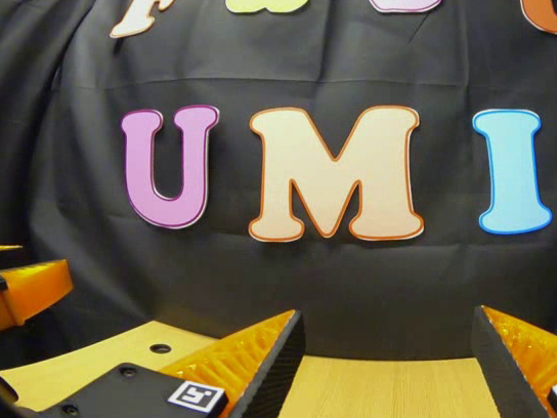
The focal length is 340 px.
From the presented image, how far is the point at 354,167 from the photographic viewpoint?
63.4 centimetres

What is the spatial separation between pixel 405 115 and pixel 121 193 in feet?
2.27

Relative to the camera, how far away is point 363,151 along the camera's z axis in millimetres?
630

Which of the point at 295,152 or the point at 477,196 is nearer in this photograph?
the point at 477,196

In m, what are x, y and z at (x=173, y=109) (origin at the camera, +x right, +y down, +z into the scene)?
(-0.263, -0.248, 0.721)

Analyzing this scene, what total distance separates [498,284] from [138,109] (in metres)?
0.93

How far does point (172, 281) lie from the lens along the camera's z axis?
788 mm

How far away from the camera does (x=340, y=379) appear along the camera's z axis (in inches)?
23.02

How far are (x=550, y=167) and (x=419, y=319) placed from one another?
1.527 ft

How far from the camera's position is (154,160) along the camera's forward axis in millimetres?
738

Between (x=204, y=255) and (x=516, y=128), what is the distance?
770 millimetres

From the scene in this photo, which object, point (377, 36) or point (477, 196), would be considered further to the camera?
point (377, 36)

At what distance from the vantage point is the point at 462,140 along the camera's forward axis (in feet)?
1.89

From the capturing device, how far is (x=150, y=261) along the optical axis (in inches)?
30.68

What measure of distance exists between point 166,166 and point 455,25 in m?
0.79

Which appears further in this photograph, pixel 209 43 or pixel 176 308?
pixel 176 308

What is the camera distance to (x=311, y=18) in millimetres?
665

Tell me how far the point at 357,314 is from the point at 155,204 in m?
0.53

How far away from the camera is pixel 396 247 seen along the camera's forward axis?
2.005 feet

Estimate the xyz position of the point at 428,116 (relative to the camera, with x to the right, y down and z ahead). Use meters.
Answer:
(0.302, -0.217, 0.597)

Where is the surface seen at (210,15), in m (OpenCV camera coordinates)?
(-0.222, -0.533, 0.702)
